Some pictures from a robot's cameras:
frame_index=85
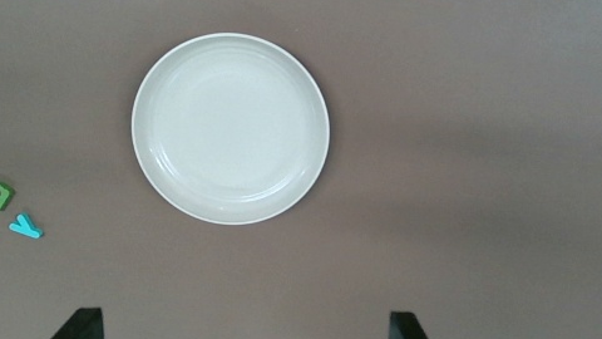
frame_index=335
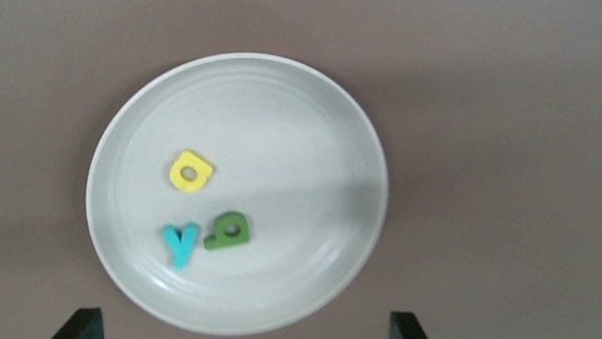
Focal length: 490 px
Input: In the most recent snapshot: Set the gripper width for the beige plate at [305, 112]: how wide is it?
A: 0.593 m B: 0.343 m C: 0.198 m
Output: C
